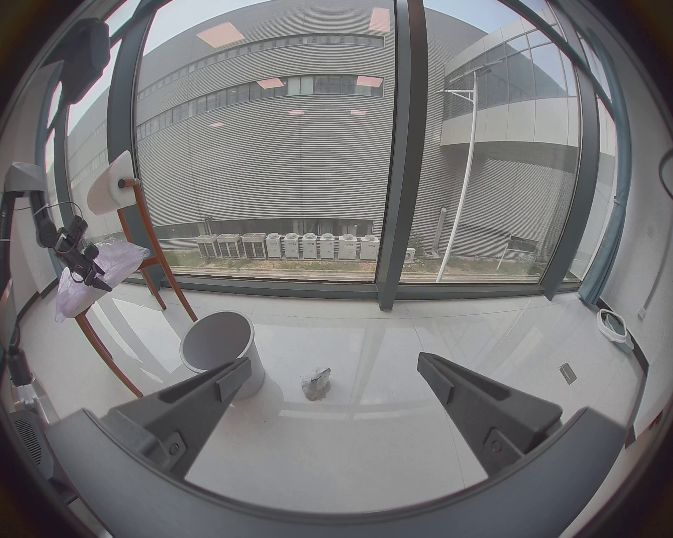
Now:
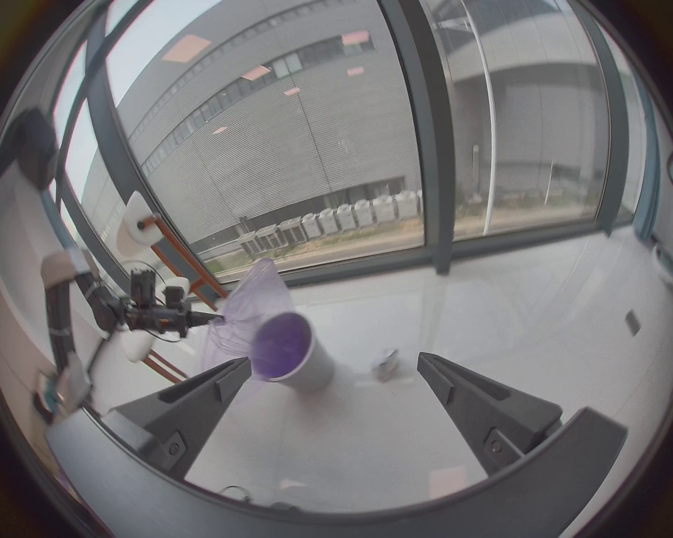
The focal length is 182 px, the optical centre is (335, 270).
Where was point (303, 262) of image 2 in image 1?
[257, 274]
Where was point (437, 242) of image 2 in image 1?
[385, 281]
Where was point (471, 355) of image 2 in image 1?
[401, 385]
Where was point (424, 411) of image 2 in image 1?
[350, 433]
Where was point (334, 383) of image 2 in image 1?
[262, 394]
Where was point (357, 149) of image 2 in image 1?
[334, 183]
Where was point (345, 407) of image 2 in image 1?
[271, 420]
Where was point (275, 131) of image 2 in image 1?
[268, 145]
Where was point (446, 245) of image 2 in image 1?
[392, 284]
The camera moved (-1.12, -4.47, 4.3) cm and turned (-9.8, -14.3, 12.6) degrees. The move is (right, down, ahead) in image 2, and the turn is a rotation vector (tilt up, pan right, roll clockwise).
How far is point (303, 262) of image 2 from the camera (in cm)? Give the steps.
Same point in image 1: (257, 274)
Lens distortion: small
With the camera's turn undone = (257, 274) rotated by (9.8, 14.3, -12.6) degrees = (305, 255)
Shift in y = 255 - 262 = -7 px, too small to triangulate
Depth ~ 103.5 cm
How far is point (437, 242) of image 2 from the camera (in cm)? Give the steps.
Same point in image 1: (385, 281)
Lens distortion: too large to triangulate
Depth ~ 69.6 cm
